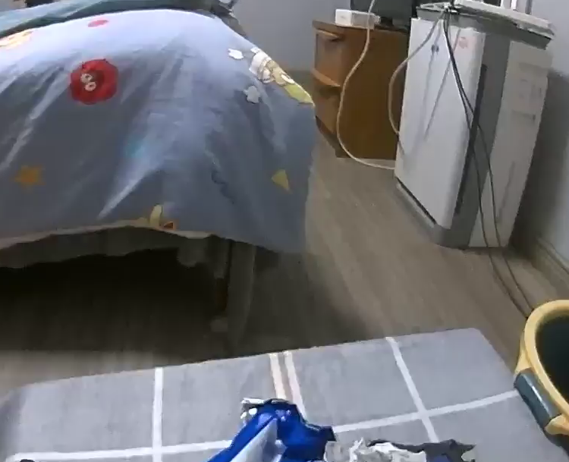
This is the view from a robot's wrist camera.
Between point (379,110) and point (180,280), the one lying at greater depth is point (379,110).
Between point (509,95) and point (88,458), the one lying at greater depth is point (509,95).
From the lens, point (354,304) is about 93.7 cm away.
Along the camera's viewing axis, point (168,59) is 68.4 cm out.
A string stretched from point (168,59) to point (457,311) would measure 74.2 cm.
